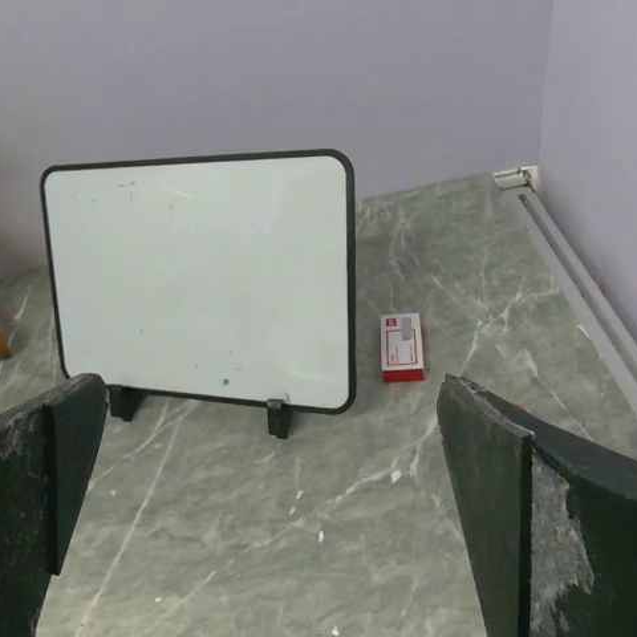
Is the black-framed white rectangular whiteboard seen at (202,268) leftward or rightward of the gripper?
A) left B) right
A

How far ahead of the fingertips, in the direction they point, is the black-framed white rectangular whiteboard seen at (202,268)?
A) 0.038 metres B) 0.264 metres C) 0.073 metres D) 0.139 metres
B

